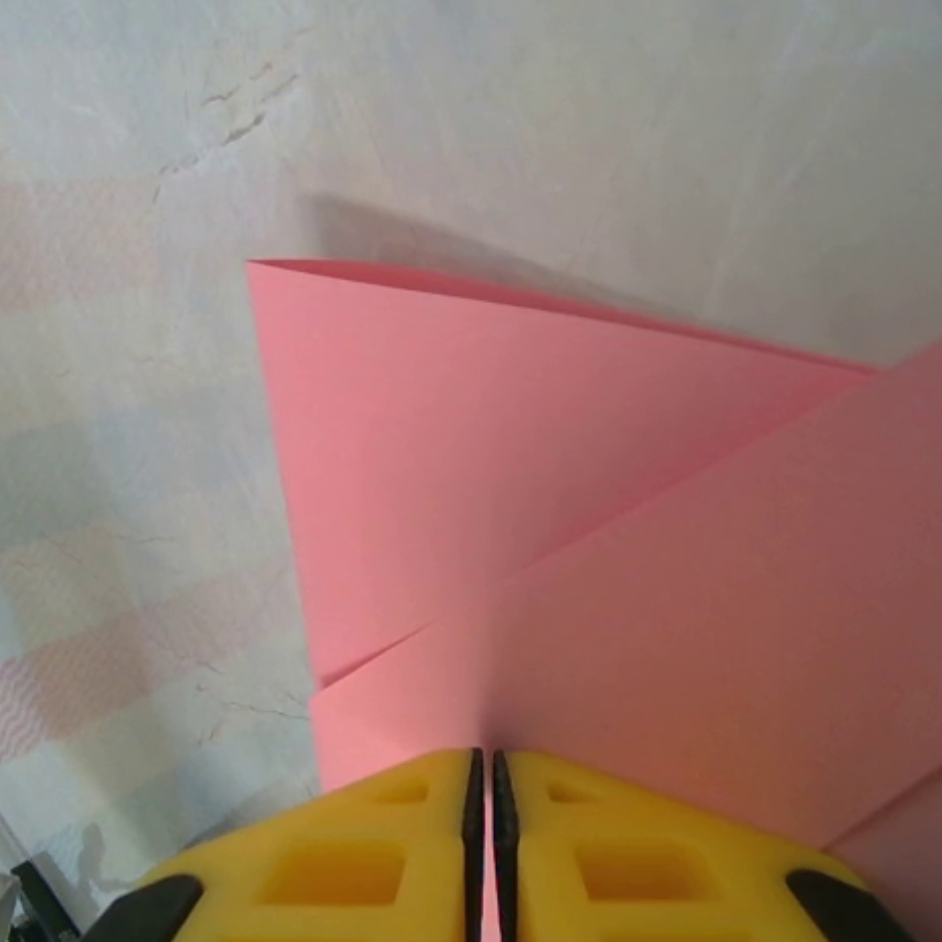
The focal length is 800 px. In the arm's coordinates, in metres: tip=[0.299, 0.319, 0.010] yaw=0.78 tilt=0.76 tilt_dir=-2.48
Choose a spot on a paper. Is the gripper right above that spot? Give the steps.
Paper: pixel (752, 587)
Where the gripper would land: (503, 778)
Offset right in the picture ≈ 0.028 m
Offset up in the picture ≈ 0.037 m
Picture right, in the arm's axes = (cos(yaw), sin(yaw)) = (cos(0.78), sin(0.78)) = (0.711, 0.703)
Picture up, in the arm's axes = (-sin(yaw), cos(yaw)) = (-0.703, 0.711)
Move = offset right · picture right + offset up · picture up = 0.028 · (0.711, 0.703) + 0.037 · (-0.703, 0.711) = (-0.006, 0.046) m
New position = tip + move = (0.299, 0.319) + (-0.006, 0.046) = (0.293, 0.365) m
Length of the move = √((-0.006)² + 0.046²) = 0.046 m
Lined up (within 0.02 m)? 0.046 ≥ 0.02, so no
